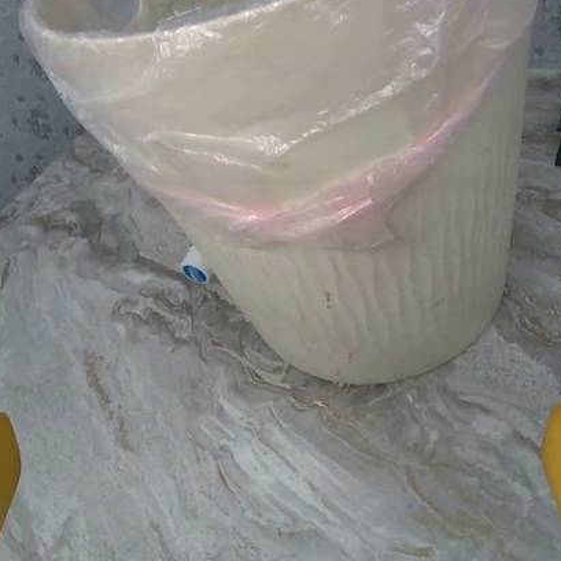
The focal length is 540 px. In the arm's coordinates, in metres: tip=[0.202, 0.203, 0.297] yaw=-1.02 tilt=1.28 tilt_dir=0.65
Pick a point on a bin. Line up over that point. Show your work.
Bin: pixel (323, 125)
Going straight down, the gripper lands: below the picture
Error right in the picture ≈ 0.012 m
Error up in the picture ≈ 0.130 m
Picture right, in the arm's axes = (cos(yaw), sin(yaw)) = (cos(-1.02), sin(-1.02)) = (0.523, -0.852)
Picture up, in the arm's axes = (-sin(yaw), cos(yaw)) = (0.852, 0.523)
Move = error right × picture right + error up × picture up = 0.012 × (0.523, -0.852) + 0.130 × (0.852, 0.523) = (0.117, 0.058) m
New position = tip + move = (0.202, 0.203) + (0.117, 0.058) = (0.319, 0.261) m
Distance to move = √(0.117² + 0.058²) = 0.131 m
Lined up already (within 0.02 m)? 0.131 ≥ 0.02, so no
